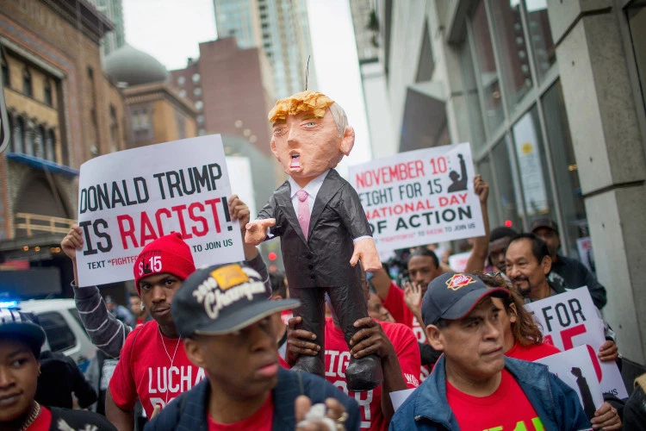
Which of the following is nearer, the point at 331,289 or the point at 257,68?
the point at 331,289

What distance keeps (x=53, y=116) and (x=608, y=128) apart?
19.0 metres

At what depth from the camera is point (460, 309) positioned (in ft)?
7.55

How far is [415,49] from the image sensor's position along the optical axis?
15.3 metres

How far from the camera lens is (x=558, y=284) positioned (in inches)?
160

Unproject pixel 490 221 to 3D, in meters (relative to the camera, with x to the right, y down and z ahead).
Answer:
(3.34, 0.11, 10.85)

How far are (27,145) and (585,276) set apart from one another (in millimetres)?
17595

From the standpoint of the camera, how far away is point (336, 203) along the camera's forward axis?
2.58m

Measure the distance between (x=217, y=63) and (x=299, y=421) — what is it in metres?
79.4

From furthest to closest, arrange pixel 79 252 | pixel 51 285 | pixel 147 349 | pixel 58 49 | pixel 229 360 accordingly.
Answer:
pixel 58 49 > pixel 51 285 > pixel 79 252 > pixel 147 349 > pixel 229 360

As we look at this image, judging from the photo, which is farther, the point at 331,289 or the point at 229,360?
the point at 331,289

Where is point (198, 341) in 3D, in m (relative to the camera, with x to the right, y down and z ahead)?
(-0.40, 0.40, 1.74)

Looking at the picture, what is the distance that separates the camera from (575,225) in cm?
647

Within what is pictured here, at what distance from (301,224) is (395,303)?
7.28 ft

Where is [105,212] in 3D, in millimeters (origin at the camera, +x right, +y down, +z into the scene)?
(-1446, -20, 3615)

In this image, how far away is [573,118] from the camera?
518 centimetres

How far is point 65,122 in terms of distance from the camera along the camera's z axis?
64.9 ft

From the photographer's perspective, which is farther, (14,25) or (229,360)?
(14,25)

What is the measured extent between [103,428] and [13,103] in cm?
1645

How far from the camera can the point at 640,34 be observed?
4504 mm

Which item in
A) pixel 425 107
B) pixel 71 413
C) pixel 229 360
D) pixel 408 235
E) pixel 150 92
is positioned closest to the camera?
pixel 229 360

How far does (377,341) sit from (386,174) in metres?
3.09

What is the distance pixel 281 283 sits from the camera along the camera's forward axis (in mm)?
5191
